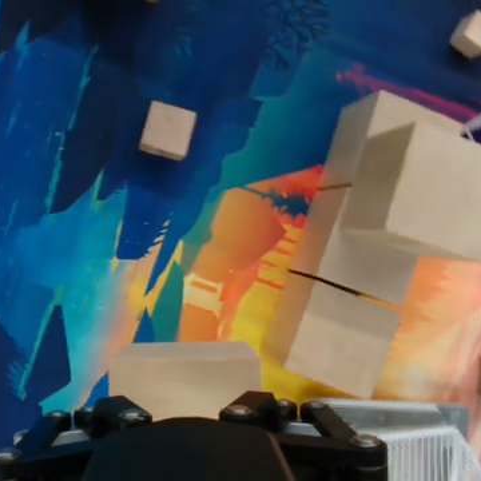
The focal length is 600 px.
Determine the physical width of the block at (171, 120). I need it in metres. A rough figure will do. Close to 0.03 m.
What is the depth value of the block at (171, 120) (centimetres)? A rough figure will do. It's 39 cm away.
